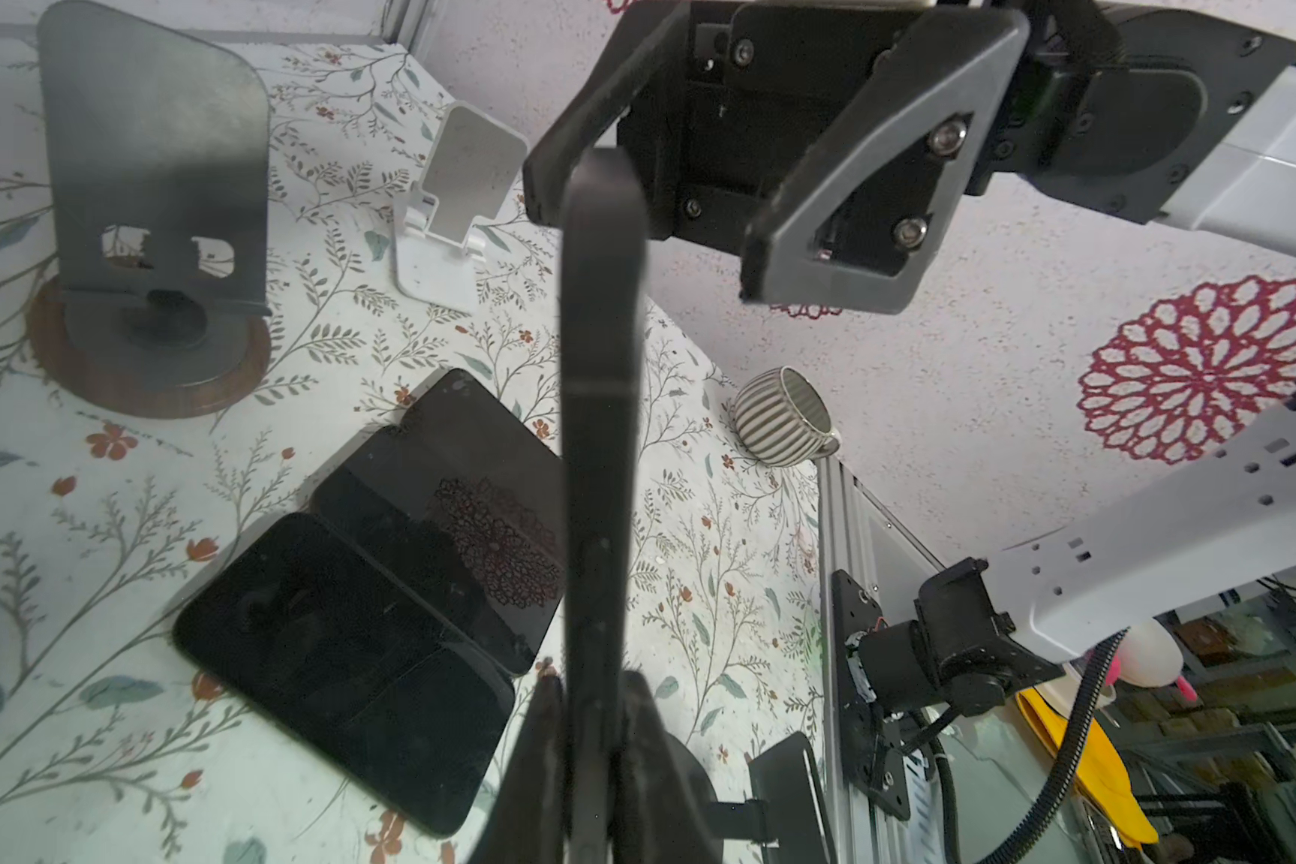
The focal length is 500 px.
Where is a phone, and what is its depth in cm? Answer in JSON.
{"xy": [325, 644], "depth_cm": 22.9}
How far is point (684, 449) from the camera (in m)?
0.501
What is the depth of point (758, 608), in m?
0.441
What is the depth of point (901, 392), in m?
0.649
